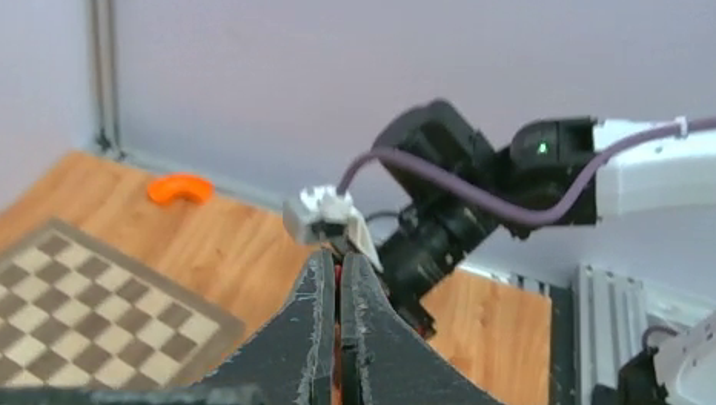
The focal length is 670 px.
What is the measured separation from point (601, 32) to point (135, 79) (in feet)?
2.061

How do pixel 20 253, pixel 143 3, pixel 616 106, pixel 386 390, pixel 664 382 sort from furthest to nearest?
pixel 143 3, pixel 616 106, pixel 20 253, pixel 664 382, pixel 386 390

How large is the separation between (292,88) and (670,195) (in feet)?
1.789

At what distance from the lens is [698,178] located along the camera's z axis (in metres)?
0.466

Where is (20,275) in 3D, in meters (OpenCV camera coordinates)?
(-0.375, 0.081, 0.728)

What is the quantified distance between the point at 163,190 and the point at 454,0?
1.489 feet

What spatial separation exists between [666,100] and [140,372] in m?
0.662

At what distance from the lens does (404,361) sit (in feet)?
0.286

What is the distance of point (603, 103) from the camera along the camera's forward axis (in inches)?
31.76

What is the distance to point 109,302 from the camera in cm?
72.4

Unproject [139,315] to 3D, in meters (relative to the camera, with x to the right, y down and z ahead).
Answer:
(-0.238, 0.122, 0.719)

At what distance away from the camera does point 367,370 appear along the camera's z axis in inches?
3.27

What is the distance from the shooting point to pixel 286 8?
831 mm

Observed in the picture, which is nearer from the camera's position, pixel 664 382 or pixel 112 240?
pixel 664 382

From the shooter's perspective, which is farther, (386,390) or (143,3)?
(143,3)

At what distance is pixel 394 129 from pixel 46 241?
479mm

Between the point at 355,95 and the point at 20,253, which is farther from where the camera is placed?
the point at 355,95

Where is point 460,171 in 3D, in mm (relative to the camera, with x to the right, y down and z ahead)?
(77, -24, 505)

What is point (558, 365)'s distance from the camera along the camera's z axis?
821 millimetres

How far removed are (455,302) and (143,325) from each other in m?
0.383

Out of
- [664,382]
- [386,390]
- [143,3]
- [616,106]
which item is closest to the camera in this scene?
[386,390]

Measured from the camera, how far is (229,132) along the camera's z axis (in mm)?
966

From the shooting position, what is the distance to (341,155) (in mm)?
942
